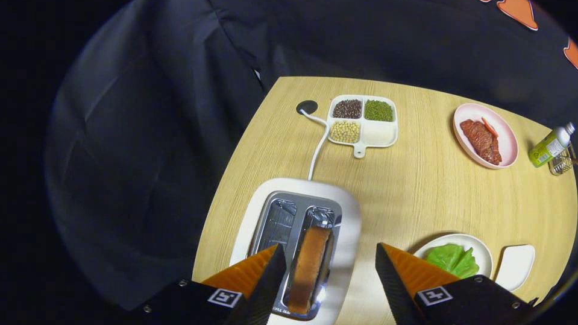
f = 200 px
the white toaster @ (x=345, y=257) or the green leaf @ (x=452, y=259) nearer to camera the white toaster
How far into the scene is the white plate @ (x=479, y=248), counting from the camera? around 188 millimetres
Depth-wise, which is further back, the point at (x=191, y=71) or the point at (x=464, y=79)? the point at (x=191, y=71)
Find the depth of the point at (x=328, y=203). around 190 millimetres
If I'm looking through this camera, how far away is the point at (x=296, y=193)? around 206 millimetres
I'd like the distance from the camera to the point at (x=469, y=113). around 338 millimetres
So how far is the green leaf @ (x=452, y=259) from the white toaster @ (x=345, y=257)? around 234 millimetres
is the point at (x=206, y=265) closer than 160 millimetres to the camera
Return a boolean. false
